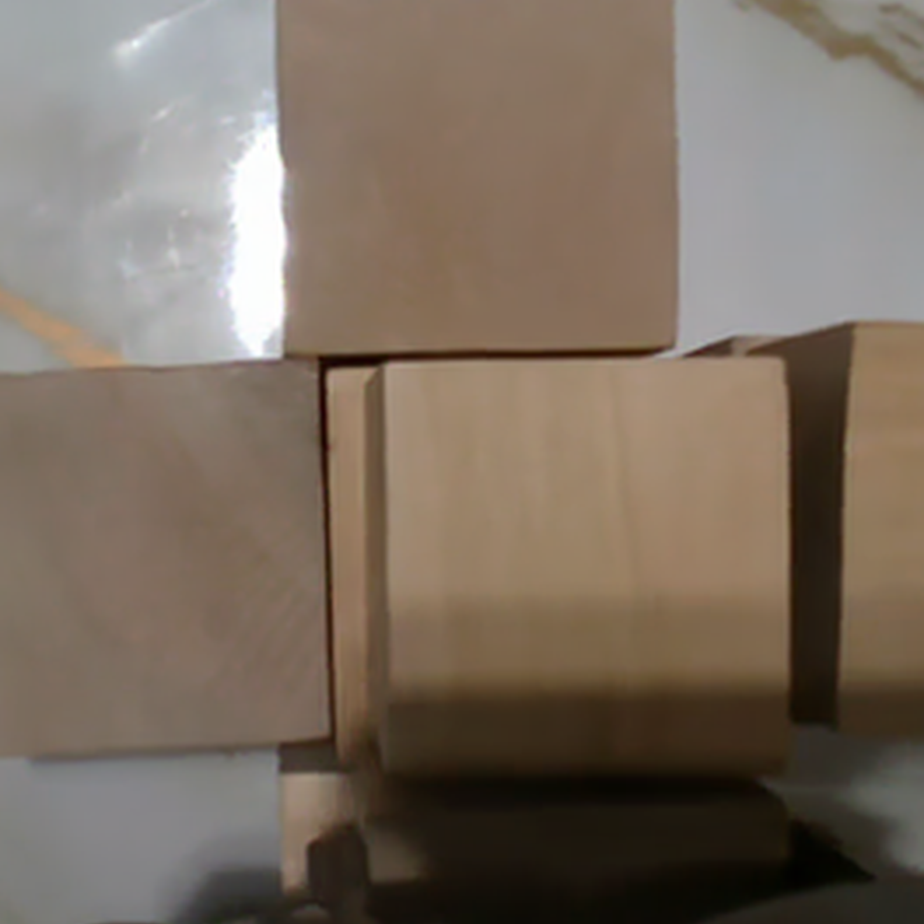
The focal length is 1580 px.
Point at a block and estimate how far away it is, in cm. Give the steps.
Pixel: (477, 75)
Edges: (283, 163), (672, 154)
Size in pixels = √((672 - 283)² + (163 - 154)²) = 389 px
Physical size ≈ 5.7 cm
Depth = focal length · physical size / size in pixels = 1580 · 5.7 / 389 = 23.2 cm
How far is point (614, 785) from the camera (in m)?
0.20
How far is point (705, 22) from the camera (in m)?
0.29
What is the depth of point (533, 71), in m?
0.23
